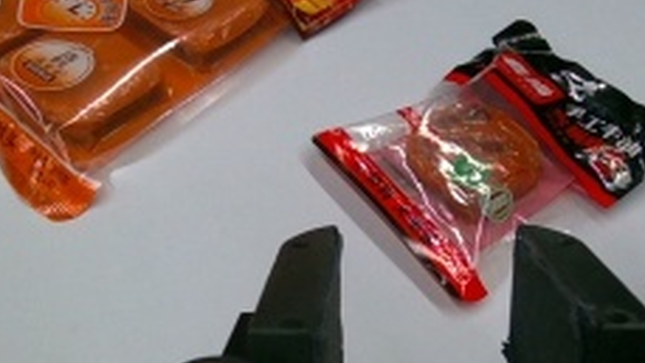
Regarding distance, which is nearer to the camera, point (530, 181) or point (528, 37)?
point (530, 181)

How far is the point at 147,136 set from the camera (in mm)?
313

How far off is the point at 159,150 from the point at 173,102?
0.103 ft

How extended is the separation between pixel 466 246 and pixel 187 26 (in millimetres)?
196

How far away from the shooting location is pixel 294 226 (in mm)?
274

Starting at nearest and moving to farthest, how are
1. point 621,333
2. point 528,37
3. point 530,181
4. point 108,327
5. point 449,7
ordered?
point 621,333 → point 108,327 → point 530,181 → point 528,37 → point 449,7

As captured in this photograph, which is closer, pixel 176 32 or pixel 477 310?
pixel 477 310

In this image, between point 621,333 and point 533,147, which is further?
point 533,147

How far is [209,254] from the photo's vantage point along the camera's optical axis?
0.264 metres

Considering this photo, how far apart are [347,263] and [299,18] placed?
0.167 m

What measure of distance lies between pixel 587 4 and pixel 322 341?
392 millimetres

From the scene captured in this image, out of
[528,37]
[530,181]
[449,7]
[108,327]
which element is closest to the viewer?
[108,327]

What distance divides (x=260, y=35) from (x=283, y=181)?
107mm

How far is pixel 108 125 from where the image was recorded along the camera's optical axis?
0.994 feet

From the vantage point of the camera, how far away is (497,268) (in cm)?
25.5

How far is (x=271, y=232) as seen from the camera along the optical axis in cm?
27.2

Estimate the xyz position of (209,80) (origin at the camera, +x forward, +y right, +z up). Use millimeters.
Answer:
(338, -59, 53)

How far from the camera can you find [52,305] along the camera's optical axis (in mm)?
248

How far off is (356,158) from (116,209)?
0.109 meters

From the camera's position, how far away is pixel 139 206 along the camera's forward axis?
0.925ft

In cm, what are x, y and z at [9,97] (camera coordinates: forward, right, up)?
(30.5, -14.6, 3.9)

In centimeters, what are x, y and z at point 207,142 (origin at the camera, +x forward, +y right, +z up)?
(31.0, -5.6, 1.9)

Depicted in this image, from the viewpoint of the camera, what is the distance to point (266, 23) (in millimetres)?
363
